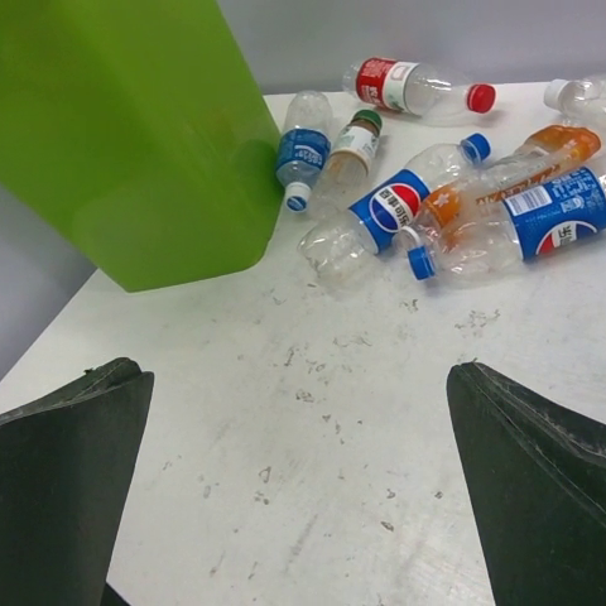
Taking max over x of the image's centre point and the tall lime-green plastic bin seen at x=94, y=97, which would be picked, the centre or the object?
The centre.
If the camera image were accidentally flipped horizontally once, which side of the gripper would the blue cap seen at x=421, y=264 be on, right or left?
Left.
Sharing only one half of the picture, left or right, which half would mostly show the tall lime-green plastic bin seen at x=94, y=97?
Left.
